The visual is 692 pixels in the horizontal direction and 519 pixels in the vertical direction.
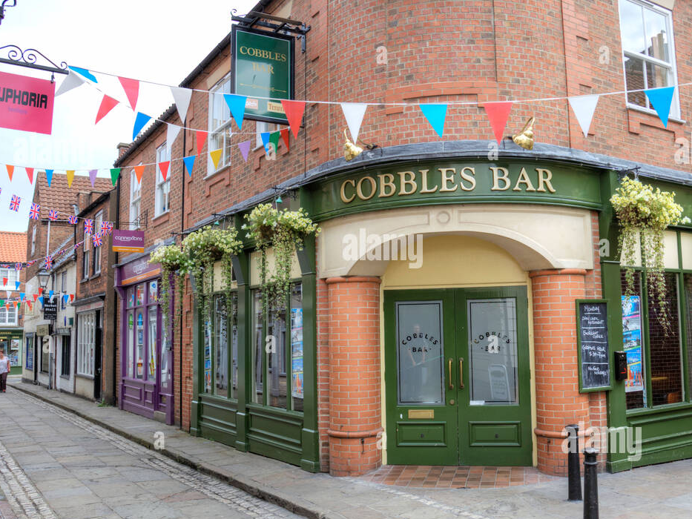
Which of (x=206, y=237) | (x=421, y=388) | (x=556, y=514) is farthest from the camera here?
(x=206, y=237)

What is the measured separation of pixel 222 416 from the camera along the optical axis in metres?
11.0

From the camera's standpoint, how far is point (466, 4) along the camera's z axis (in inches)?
311

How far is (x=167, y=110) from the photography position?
1466 cm

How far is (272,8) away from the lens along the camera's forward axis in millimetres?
10498

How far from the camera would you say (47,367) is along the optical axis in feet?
92.4

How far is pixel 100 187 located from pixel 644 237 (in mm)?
24692

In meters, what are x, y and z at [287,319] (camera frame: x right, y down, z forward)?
(-0.90, 0.93, 9.42)

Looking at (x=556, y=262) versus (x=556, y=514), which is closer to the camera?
(x=556, y=514)

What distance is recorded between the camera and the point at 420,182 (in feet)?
25.0

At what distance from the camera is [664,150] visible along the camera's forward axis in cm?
893

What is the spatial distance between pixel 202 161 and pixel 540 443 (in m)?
8.87

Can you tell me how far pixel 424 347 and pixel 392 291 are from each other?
2.95ft

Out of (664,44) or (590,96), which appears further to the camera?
(664,44)

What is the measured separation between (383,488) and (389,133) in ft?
14.7

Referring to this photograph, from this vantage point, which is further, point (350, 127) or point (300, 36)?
point (300, 36)

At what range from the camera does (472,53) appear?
7827mm

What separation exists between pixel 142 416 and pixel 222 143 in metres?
7.64

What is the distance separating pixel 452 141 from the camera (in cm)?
761

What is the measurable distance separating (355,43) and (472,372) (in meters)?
4.77

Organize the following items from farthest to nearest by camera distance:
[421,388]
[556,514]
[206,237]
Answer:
[206,237]
[421,388]
[556,514]

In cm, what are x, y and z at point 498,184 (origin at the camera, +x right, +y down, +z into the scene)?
(191, -94, 749)

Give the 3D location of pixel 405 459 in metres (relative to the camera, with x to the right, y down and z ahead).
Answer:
(0.81, 2.72, 8.09)
